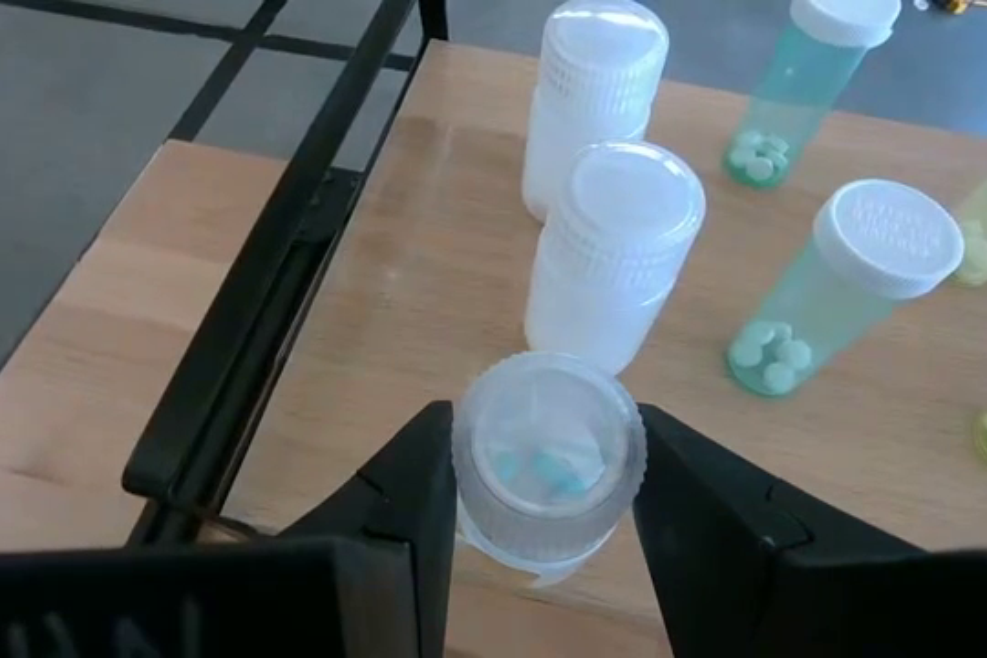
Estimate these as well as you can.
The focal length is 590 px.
Prompt: Give your best guess for how wide the white ribbed cap @ x=887, y=238 is. Answer in centimetres.
Response: 2.6 cm

Prompt: how far away is the white ribbed cap @ x=887, y=238 from the camera in this shot
Answer in centimetres.
Response: 11.7 cm

Prompt: The white bottle @ x=626, y=212 is how far from the white ribbed cap @ x=887, y=238? Answer in centimetres.
Response: 5.2 cm

